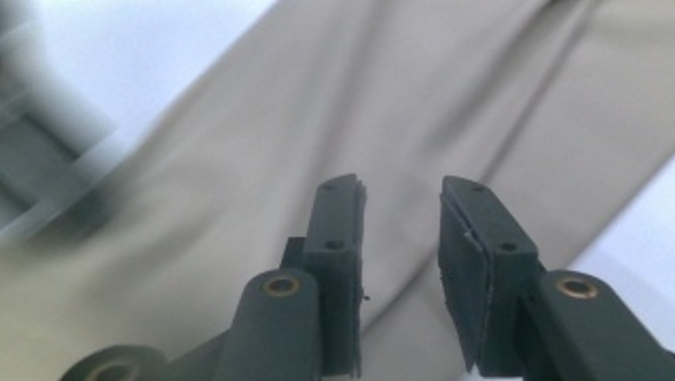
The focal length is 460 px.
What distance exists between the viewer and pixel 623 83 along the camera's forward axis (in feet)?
0.486

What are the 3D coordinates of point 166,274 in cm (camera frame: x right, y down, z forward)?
(-5.3, 2.6, 14.6)

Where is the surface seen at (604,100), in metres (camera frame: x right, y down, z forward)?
(0.088, -0.029, 0.146)

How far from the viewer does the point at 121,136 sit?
17.9cm

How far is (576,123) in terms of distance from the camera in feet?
0.471

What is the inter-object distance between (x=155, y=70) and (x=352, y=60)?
8.1 centimetres

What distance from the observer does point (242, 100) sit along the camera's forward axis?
0.178 metres

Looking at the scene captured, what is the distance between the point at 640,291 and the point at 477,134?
0.063 m

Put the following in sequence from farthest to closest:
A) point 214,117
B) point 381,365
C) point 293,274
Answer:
point 214,117 → point 381,365 → point 293,274

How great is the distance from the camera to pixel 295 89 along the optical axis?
0.175 m

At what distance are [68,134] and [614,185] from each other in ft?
0.575

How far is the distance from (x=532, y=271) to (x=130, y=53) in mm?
186

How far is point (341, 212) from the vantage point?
0.289 feet

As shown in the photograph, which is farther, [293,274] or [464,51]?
[464,51]

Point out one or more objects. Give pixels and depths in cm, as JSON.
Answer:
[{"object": "fabric", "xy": [441, 68], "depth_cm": 16.1}]

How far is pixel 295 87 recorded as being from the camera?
176mm

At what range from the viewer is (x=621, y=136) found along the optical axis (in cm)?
14.0

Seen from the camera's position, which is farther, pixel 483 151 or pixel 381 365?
pixel 483 151
